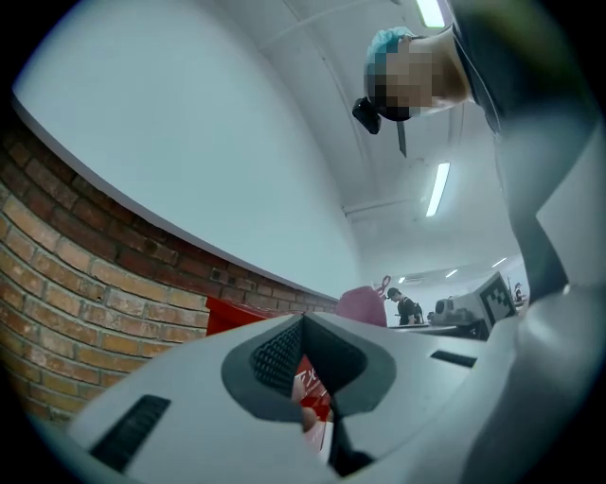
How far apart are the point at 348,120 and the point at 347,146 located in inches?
12.21

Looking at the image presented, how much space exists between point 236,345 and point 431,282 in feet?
15.182

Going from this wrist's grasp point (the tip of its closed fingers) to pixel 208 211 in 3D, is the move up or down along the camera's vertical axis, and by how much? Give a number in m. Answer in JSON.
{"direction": "up", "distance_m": 0.140}

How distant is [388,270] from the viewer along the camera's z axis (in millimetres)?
2756

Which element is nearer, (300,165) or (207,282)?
(207,282)

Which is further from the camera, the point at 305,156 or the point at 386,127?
the point at 386,127

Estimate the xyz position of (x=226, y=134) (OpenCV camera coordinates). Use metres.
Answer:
(-0.277, -0.395, 0.413)

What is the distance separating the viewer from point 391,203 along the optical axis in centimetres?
179.8

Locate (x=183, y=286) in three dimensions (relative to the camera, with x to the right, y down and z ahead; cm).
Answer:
(-37.5, 14.1, 36.2)

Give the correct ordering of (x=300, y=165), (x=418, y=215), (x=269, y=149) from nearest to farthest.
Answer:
(x=269, y=149) < (x=300, y=165) < (x=418, y=215)

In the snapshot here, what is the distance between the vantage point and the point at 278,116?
2.535 feet

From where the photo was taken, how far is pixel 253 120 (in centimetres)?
54.4

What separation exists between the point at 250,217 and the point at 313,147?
126.3 centimetres

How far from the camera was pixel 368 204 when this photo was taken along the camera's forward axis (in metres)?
1.918

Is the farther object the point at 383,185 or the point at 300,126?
the point at 383,185

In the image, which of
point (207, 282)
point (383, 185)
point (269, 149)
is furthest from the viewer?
point (383, 185)

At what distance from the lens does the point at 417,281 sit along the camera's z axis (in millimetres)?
3170

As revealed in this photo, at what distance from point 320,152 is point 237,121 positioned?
1.317 m

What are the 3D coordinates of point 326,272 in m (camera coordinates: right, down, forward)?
(0.184, 0.238, 1.089)

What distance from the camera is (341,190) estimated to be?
2060mm

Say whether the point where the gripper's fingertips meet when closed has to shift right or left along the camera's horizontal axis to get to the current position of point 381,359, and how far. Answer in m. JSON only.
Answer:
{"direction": "right", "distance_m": 0.027}

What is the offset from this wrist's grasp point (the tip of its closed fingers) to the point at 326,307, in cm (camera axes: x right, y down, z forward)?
(22.5, 59.5, 121.8)

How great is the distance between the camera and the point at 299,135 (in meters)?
1.038

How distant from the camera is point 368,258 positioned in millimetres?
3040

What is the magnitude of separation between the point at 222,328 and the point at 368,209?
2206 mm

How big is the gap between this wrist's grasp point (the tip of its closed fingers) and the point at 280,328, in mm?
34

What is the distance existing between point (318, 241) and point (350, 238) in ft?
4.563
